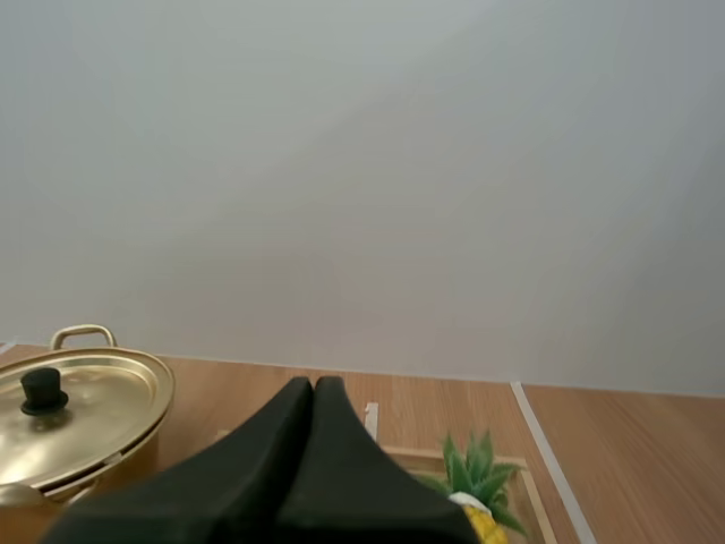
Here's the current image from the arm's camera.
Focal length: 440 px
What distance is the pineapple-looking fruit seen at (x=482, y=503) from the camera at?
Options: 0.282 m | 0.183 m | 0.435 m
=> 0.282 m
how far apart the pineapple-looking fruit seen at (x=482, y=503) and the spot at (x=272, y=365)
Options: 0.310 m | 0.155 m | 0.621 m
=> 0.310 m
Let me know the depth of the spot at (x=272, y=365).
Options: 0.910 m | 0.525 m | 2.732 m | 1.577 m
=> 0.525 m
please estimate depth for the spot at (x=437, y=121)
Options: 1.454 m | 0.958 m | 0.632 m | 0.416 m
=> 0.416 m
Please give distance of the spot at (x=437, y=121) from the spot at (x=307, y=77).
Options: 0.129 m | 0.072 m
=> 0.129 m
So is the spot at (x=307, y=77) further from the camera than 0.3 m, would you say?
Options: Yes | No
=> Yes
